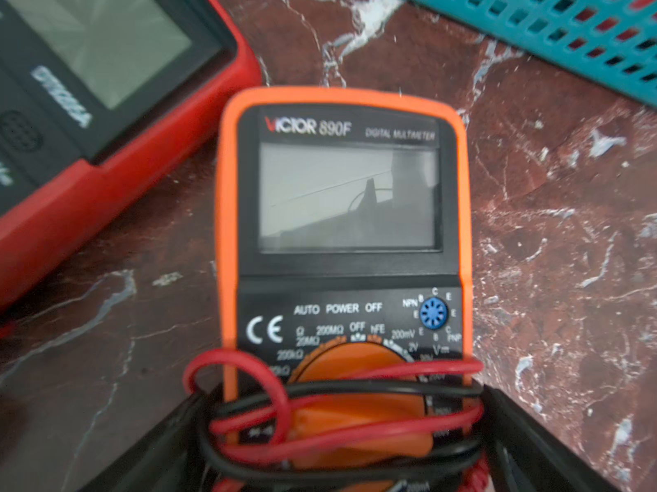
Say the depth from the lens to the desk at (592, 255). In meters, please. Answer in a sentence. The depth of the desk at (592, 255) is 0.138 meters.
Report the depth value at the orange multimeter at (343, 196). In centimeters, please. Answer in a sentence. From the viewpoint of this photo, the orange multimeter at (343, 196) is 8.3 centimeters away.
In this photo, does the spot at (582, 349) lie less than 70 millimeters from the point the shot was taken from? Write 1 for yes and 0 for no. 0
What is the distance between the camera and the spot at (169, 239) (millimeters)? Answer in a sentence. In this image, the depth of the spot at (169, 239) is roughly 119 millimeters.
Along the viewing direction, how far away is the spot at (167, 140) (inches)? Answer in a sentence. In this image, the depth of the spot at (167, 140) is roughly 3.9 inches.
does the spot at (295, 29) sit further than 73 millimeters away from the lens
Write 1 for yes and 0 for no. 1
